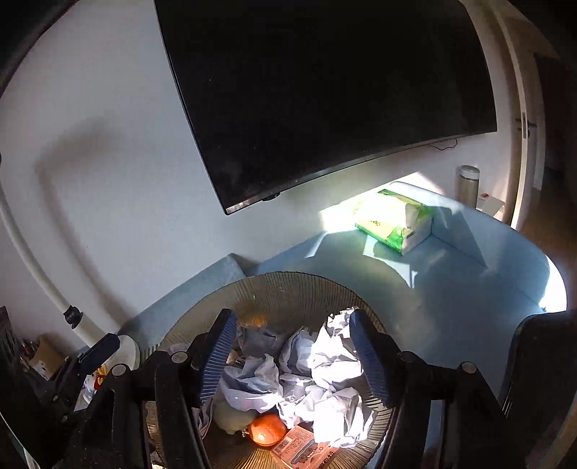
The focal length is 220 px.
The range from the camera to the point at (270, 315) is 298 millimeters.
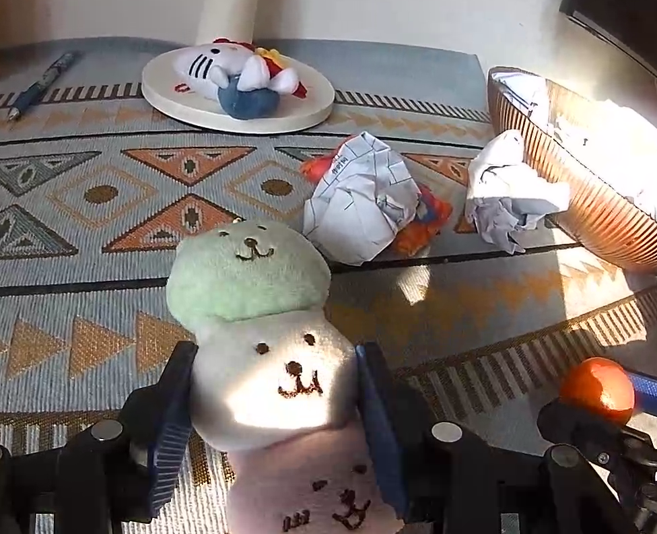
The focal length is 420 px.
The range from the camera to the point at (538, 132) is 237 millimeters.
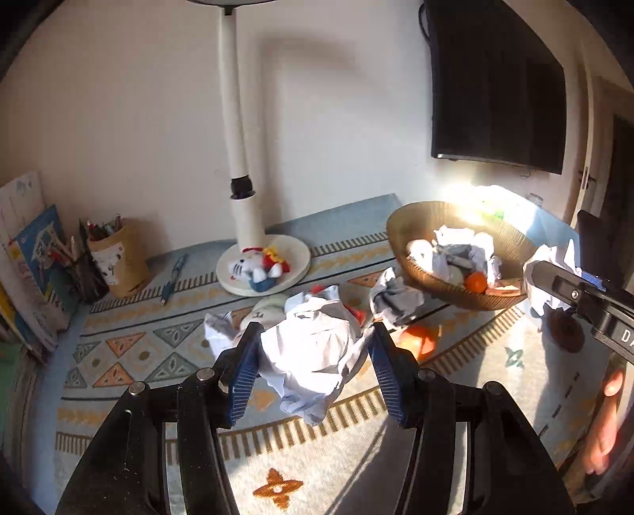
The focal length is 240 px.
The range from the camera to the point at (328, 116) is 398 millimeters.
